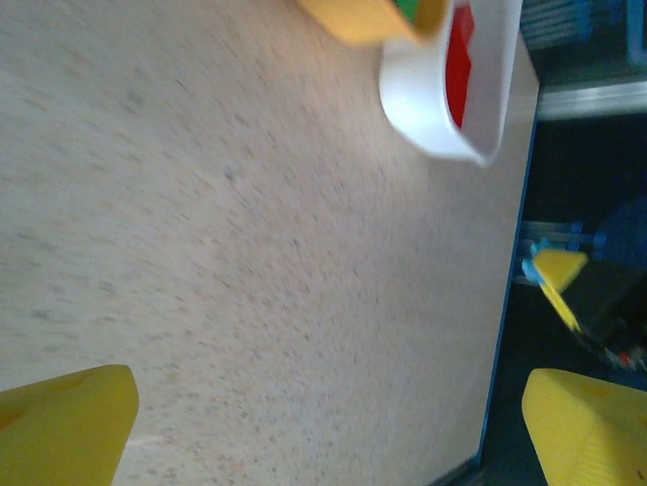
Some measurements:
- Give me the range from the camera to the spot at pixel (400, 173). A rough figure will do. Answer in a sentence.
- In this image, the depth of the spot at pixel (400, 173) is roughly 15 inches.
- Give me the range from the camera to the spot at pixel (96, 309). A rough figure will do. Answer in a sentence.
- In this image, the depth of the spot at pixel (96, 309) is roughly 7 inches.
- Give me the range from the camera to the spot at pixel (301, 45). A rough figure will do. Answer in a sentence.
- In this image, the depth of the spot at pixel (301, 45) is roughly 10 inches.
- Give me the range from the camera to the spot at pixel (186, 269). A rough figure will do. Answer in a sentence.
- In this image, the depth of the spot at pixel (186, 269) is roughly 8 inches.
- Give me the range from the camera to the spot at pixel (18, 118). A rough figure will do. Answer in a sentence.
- In this image, the depth of the spot at pixel (18, 118) is roughly 6 inches.
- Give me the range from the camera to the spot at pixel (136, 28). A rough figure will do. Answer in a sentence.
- In this image, the depth of the spot at pixel (136, 28) is roughly 7 inches.
